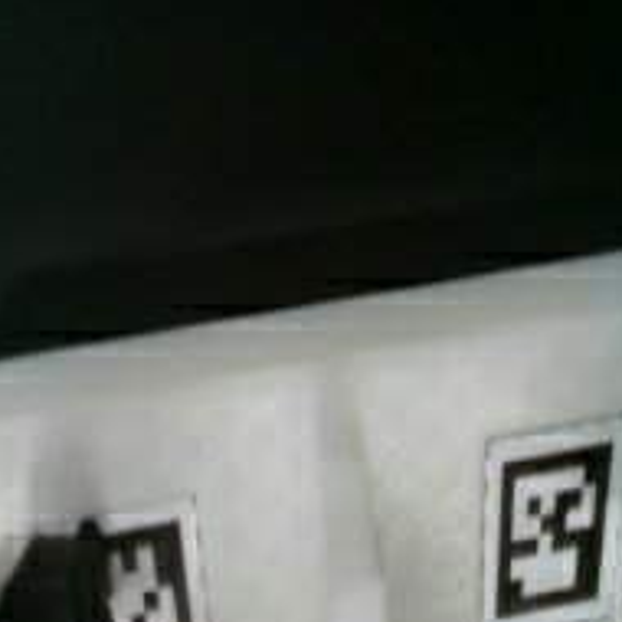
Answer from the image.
Q1. depth from camera for the point at x=571, y=381
I need it in cm. Answer in JSON.
A1. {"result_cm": 8.2}

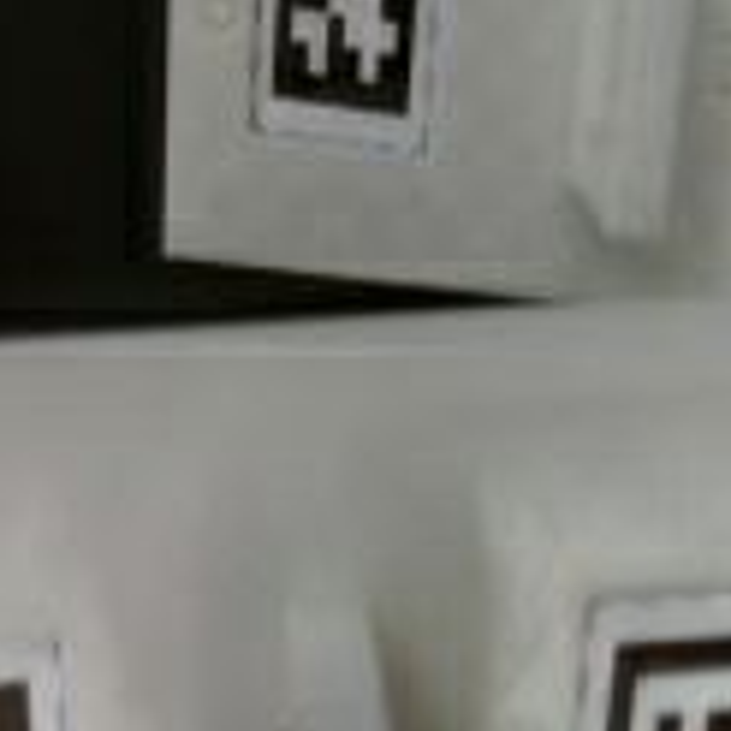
Q2. depth from camera for the point at x=722, y=264
I need it in cm. Answer in JSON.
A2. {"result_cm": 14.8}

